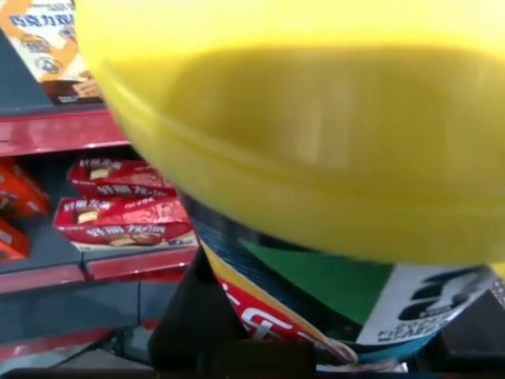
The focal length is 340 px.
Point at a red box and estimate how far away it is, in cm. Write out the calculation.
Pixel: (103, 177)
Edge pixels: (123, 160), (123, 196)
Size in pixels = 196 - 160 = 36 px
True size ≈ 6.5 cm
Depth = focal length · true size / size in pixels = 340 · 6.5 / 36 = 61.4 cm
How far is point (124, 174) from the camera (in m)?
0.616
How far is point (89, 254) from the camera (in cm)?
67.9
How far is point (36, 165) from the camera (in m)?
0.675
